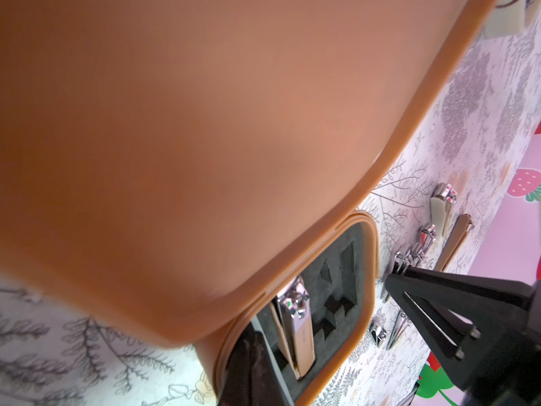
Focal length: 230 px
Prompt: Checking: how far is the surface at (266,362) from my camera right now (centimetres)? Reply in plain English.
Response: From where the picture was taken, the surface at (266,362) is about 7.3 centimetres away.

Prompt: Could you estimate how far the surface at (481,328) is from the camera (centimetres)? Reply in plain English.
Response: The distance from the camera to the surface at (481,328) is 15.1 centimetres.

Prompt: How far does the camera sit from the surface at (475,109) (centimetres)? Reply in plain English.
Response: From where the picture was taken, the surface at (475,109) is about 23.4 centimetres away.

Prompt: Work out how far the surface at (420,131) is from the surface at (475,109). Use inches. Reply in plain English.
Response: In the real scene, the surface at (420,131) and the surface at (475,109) are separated by 4.5 inches, point to point.

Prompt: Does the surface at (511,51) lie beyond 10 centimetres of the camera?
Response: yep

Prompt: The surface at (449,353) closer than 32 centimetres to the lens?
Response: yep

